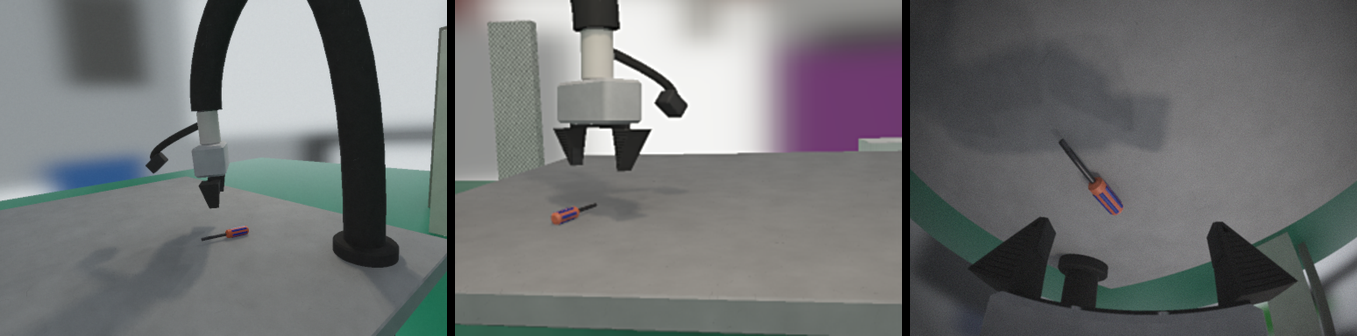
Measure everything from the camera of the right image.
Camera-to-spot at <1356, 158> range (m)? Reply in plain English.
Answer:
The camera is separated from the spot at <1356, 158> by 0.148m.
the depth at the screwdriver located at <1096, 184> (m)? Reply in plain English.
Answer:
From the lens, the screwdriver located at <1096, 184> is about 0.173m away.
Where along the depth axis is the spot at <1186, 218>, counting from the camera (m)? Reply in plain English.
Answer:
The spot at <1186, 218> lies at roughly 0.222m from the camera.
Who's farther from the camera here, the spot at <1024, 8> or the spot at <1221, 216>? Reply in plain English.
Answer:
Given the spot at <1024, 8> and the spot at <1221, 216>, the farther one from the lens is the spot at <1221, 216>.
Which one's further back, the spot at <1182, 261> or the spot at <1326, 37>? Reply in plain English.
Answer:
Of the spot at <1182, 261> and the spot at <1326, 37>, the one farther from the camera is the spot at <1182, 261>.
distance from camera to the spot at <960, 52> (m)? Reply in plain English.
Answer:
From where the picture was taken, the spot at <960, 52> is about 0.104m away.
